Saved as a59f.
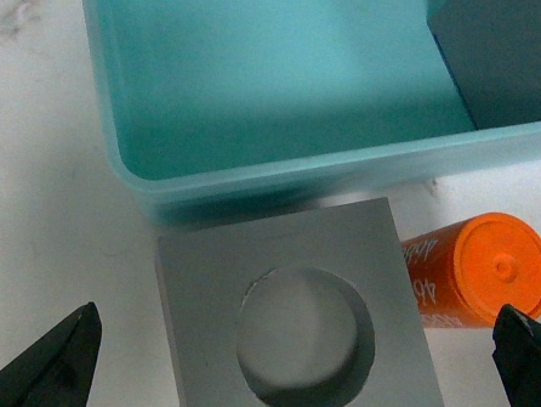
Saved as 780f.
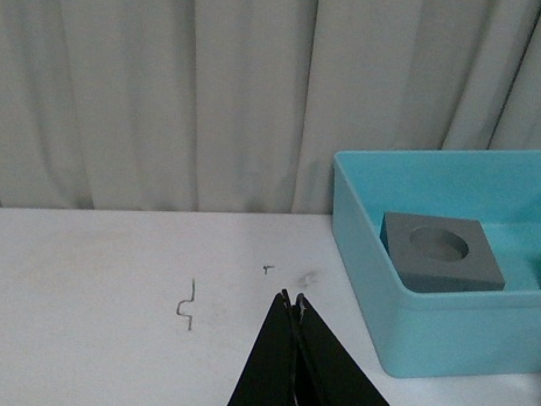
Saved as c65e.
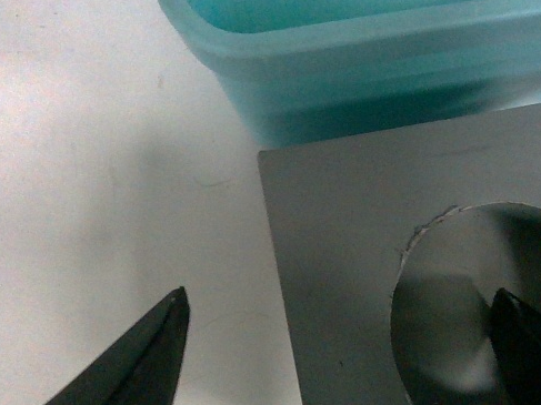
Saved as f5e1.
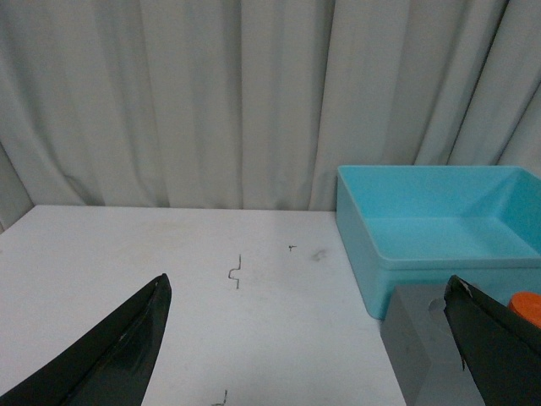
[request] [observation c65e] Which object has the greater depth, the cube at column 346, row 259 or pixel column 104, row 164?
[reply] pixel column 104, row 164
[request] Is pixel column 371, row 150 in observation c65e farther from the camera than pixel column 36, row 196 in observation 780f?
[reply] no
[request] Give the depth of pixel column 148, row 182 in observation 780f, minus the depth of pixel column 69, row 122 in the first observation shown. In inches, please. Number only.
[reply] 12.7
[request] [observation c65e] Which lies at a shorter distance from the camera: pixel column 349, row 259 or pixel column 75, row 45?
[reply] pixel column 349, row 259
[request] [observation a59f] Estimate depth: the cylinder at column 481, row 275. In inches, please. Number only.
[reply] 7.5
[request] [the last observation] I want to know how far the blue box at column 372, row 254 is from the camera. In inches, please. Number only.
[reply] 15.2
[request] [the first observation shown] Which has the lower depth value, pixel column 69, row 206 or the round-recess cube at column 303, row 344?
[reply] round-recess cube at column 303, row 344
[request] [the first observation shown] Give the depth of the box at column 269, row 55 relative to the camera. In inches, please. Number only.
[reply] 11.0
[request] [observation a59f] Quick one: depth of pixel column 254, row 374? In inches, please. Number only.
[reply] 6.3
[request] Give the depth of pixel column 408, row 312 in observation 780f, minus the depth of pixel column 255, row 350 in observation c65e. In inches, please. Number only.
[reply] 7.3
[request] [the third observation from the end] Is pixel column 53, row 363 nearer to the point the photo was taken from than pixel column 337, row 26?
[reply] yes
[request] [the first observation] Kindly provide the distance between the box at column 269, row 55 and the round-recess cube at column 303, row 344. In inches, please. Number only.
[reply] 6.8
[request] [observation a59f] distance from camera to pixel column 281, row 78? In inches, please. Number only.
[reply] 10.9
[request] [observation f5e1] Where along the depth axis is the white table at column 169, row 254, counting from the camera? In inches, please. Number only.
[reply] 20.2
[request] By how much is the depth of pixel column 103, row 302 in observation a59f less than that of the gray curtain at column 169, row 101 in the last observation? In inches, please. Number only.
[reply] 10.5
